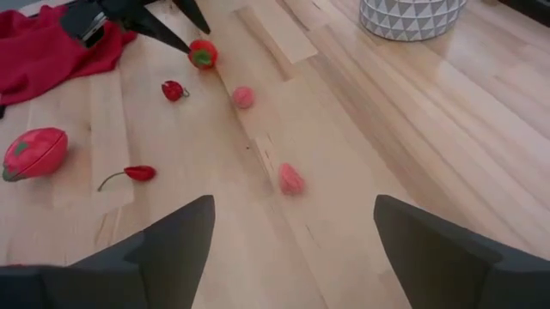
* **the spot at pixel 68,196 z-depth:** 31 cm
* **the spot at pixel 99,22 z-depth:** 29 cm
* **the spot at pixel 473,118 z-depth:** 28 cm
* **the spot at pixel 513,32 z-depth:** 34 cm
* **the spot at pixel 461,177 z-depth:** 25 cm
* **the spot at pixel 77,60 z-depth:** 43 cm
